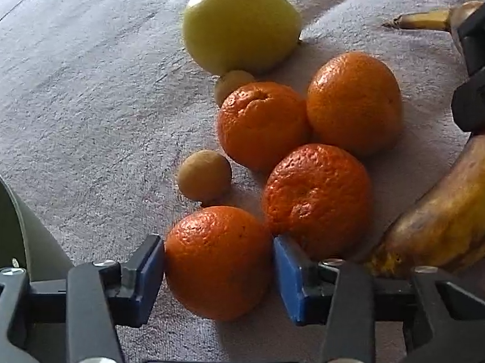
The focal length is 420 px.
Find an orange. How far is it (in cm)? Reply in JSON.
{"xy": [219, 248], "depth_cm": 13.9}
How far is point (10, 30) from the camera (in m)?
0.492
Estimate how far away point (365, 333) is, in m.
0.071
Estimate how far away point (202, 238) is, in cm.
14.1
